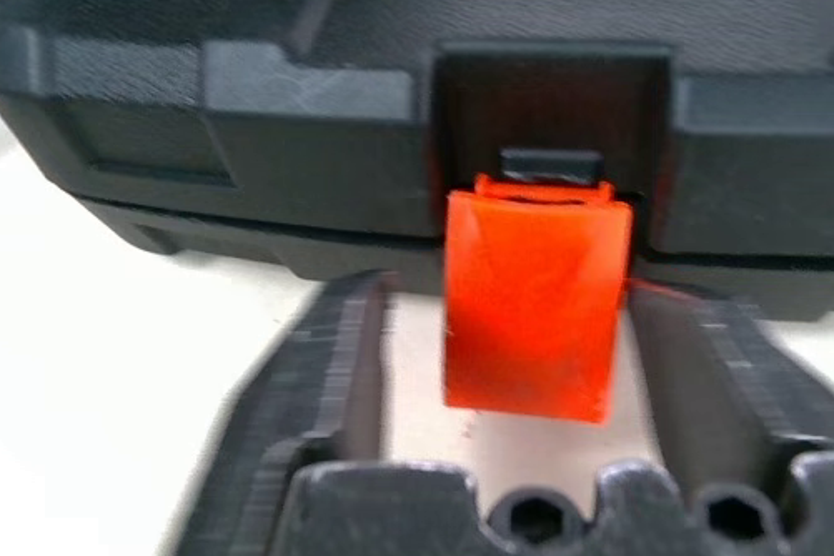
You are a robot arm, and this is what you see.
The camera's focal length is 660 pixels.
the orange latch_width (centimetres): 2.7
